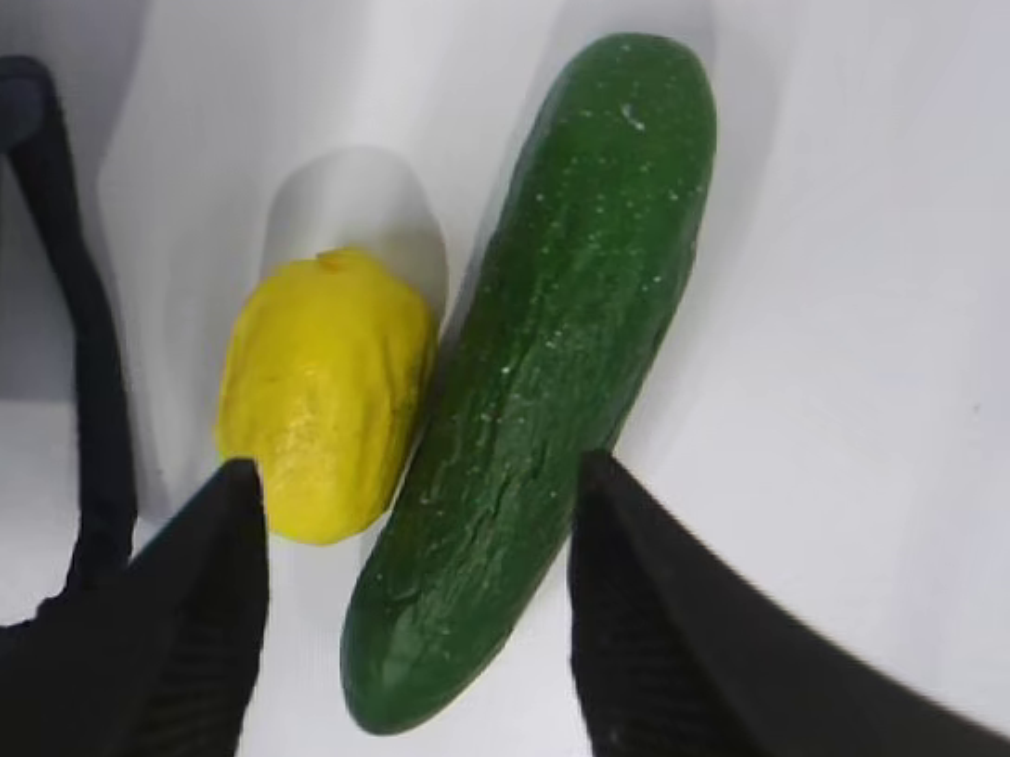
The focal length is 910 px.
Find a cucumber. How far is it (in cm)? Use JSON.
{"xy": [565, 342], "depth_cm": 19.6}
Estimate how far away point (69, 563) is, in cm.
29.5
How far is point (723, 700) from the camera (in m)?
0.068
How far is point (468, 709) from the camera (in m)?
0.274
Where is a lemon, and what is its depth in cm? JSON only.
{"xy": [323, 392], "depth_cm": 20.7}
